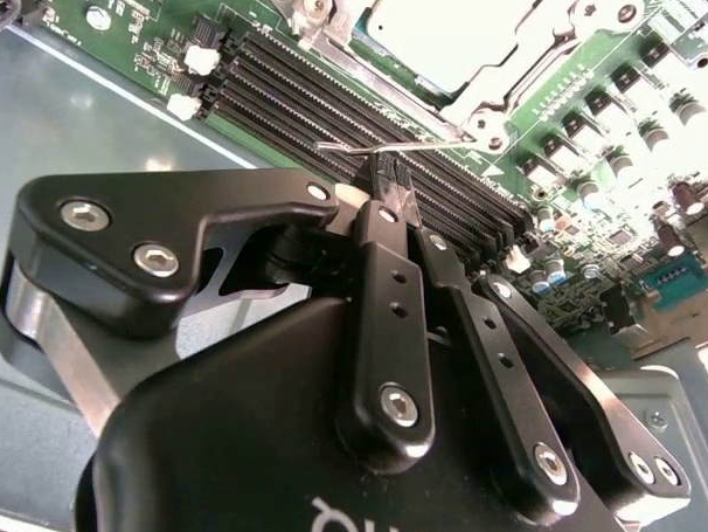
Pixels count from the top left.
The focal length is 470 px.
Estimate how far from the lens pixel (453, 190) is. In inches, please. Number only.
7.9
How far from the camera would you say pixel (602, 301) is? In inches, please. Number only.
9.1
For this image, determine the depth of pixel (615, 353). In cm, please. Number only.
22.8
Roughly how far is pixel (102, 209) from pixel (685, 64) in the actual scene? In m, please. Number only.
0.174
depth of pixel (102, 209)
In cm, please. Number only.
7.7
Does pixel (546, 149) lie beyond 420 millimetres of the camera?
no
